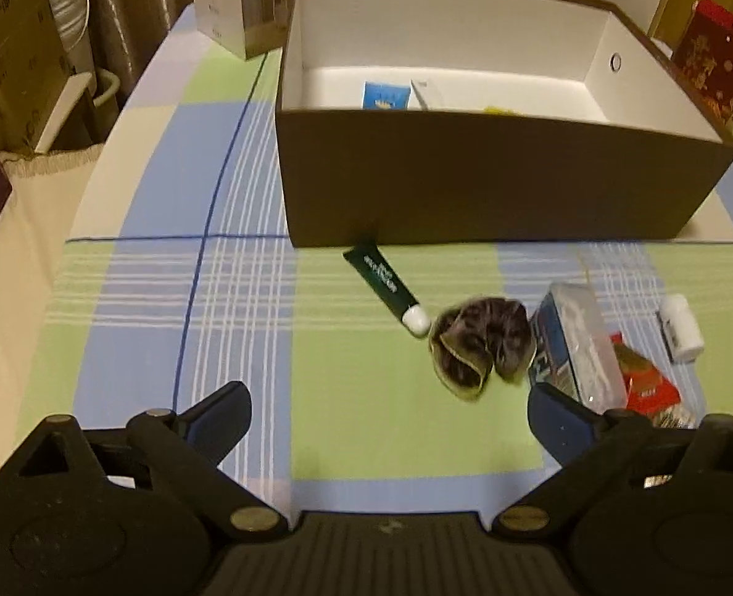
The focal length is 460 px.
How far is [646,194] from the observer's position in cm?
29.6

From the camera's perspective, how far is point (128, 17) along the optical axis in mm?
1220

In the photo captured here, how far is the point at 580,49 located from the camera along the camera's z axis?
426mm

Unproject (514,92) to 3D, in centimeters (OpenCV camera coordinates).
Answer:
(15.9, -22.2, 44.5)

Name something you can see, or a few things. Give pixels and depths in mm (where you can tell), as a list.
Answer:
- brown box (492, 179): 277 mm
- white bottle (681, 327): 277 mm
- dark scrunchie (479, 346): 252 mm
- green tube (384, 281): 304 mm
- red snack packet (646, 383): 242 mm
- clear plastic case (577, 339)

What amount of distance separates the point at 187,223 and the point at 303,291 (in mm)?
112

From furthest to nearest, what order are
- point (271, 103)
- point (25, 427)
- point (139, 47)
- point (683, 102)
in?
1. point (139, 47)
2. point (271, 103)
3. point (683, 102)
4. point (25, 427)

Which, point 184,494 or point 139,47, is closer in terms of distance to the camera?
point 184,494

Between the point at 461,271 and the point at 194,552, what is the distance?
29.0cm

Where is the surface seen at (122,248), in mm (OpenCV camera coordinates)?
(-189, -36, 319)

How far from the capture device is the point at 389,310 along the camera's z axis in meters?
0.303

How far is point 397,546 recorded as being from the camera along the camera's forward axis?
56 mm

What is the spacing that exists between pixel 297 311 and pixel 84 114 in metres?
1.260

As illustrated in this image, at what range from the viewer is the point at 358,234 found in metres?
0.319

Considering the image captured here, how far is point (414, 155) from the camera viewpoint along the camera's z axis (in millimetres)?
257

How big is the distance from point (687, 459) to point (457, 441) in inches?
7.73

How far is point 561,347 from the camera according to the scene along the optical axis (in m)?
0.238

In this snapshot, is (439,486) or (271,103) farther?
(271,103)
